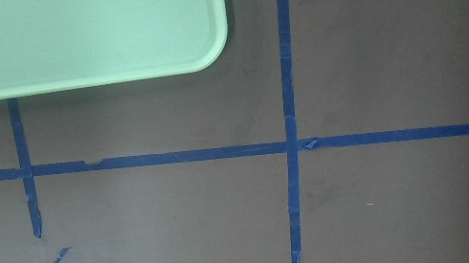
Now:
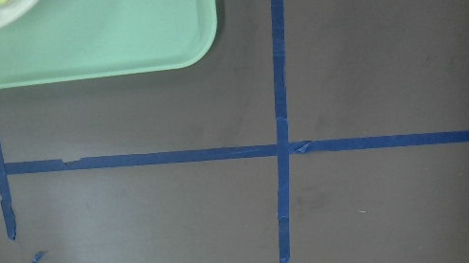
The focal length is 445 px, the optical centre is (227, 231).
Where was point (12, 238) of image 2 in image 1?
[38, 236]
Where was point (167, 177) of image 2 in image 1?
[183, 175]
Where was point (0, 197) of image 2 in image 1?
[27, 197]
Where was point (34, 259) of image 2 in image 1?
[59, 256]
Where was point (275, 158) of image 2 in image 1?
[284, 155]
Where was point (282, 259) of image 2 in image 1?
[294, 252]
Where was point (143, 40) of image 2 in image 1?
[158, 47]
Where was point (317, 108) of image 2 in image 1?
[323, 106]
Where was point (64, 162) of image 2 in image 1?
[87, 163]
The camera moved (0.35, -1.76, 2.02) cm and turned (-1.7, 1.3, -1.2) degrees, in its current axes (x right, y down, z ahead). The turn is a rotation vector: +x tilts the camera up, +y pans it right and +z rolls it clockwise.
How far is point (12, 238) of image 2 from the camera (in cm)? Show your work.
Same point in image 1: (38, 236)
Lens distortion: small
Corrected for the turn = (38, 236) rotated by (1.7, -1.3, 1.2) degrees = (26, 219)
Shift in y = 219 - 238 = -19 px
Pixels from centre = 219 - 231 = -12 px
Depth = (focal length * move down - pixels from centre * move ahead) / shift = (445 * (-1.76) - (-12) * 2.02) / (-19) = (-783.2 - (-24.24)) / (-19) = -758.96 / (-19) = 39.9 cm
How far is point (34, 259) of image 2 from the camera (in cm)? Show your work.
Same point in image 1: (59, 256)
Lens distortion: small
Corrected for the turn = (59, 256) rotated by (1.7, -1.3, 1.2) degrees = (47, 239)
Shift in y = 239 - 259 = -20 px
Pixels from centre = 239 - 231 = 8 px
Depth = (focal length * move down - pixels from centre * move ahead) / shift = (445 * (-1.76) - 8 * 2.02) / (-20) = (-783.2 - 16.16) / (-20) = -799.36 / (-20) = 40.0 cm
